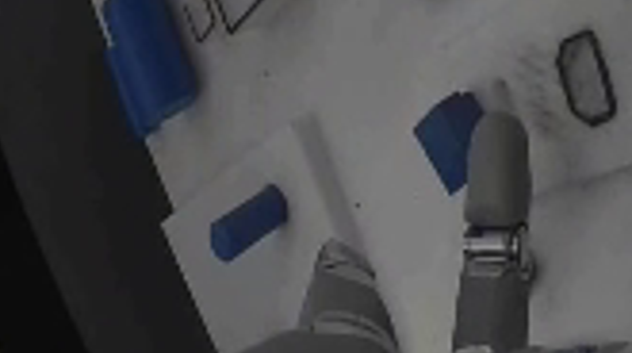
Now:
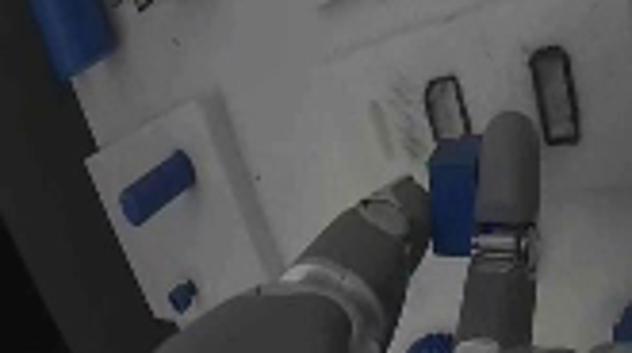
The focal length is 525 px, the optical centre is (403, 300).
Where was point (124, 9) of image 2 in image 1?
[209, 44]
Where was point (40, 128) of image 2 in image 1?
[111, 206]
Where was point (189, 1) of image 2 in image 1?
[279, 26]
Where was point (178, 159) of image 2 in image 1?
[268, 193]
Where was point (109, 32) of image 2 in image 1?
[191, 74]
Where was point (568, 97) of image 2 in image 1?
out of view
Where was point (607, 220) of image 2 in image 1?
out of view
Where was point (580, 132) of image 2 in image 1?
out of view
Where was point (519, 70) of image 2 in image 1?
out of view
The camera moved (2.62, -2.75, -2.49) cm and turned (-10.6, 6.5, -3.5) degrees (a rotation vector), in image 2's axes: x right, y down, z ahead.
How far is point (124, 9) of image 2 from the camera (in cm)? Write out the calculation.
In image 1: (209, 44)
Lens distortion: too large to triangulate
Depth ≈ 22.0 cm
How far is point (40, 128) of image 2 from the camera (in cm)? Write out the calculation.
In image 1: (111, 206)
Lens distortion: too large to triangulate
Depth ≈ 33.5 cm
